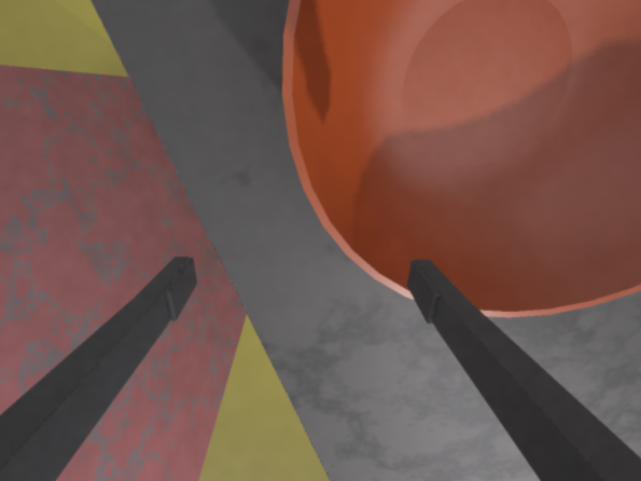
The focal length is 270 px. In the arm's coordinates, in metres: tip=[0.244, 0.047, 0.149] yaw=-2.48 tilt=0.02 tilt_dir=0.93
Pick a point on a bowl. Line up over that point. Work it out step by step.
Bowl: at (497, 100)
Going straight down, the gripper lands at: (305, 197)
Error right in the picture ≈ 0.090 m
Error up in the picture ≈ 0.052 m
Picture right, in the arm's axes = (cos(yaw), sin(yaw)) = (cos(-2.48), sin(-2.48)) = (-0.789, -0.614)
Picture up, in the arm's axes = (-sin(yaw), cos(yaw)) = (0.614, -0.789)
Move = error right * picture right + error up * picture up = 0.090 * (-0.789, -0.614) + 0.052 * (0.614, -0.789) = (-0.039, -0.096) m
Goal = tip + move = (0.244, 0.047) + (-0.039, -0.096) = (0.205, -0.049) m
Distance to move = sqrt((-0.039)^2 + (-0.096)^2) = 0.104 m
Lined up before moving (within 0.02 m)? 0.104 >= 0.02, so no
